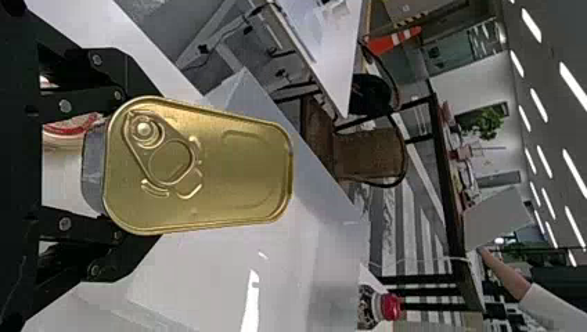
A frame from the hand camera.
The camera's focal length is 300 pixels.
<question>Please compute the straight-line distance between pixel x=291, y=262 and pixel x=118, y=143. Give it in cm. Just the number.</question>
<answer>39.2</answer>
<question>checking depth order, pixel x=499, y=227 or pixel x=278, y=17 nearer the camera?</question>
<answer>pixel x=278, y=17</answer>
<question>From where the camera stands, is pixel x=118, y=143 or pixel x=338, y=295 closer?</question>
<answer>pixel x=118, y=143</answer>
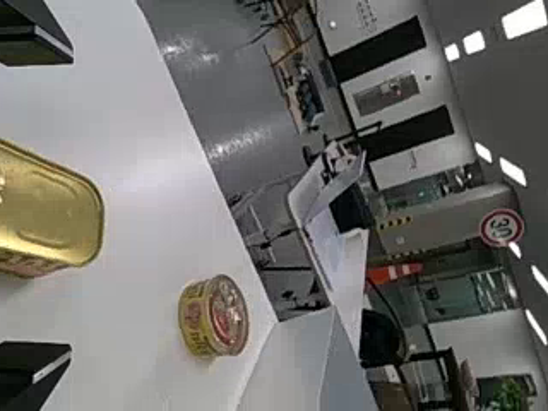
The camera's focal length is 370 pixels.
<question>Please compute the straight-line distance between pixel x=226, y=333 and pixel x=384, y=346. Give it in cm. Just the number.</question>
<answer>153.5</answer>
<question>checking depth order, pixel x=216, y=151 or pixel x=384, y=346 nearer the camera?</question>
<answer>pixel x=384, y=346</answer>
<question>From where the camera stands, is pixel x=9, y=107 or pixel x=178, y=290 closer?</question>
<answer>pixel x=9, y=107</answer>
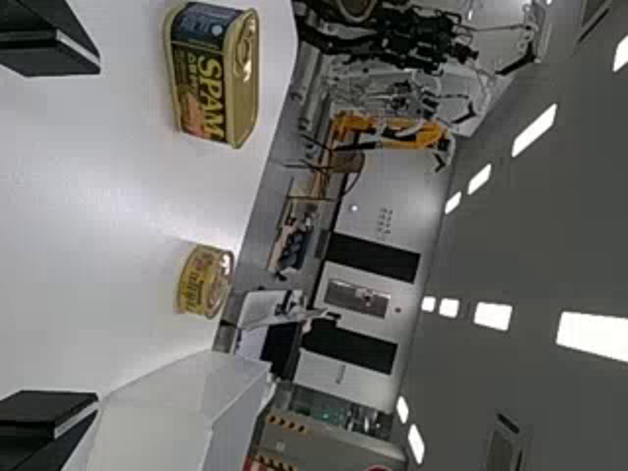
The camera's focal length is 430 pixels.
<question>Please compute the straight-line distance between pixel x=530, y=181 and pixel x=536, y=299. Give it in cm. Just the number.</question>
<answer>155.8</answer>
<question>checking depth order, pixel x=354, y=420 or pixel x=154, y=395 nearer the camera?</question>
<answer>pixel x=154, y=395</answer>
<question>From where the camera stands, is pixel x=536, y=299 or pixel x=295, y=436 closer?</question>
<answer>pixel x=536, y=299</answer>
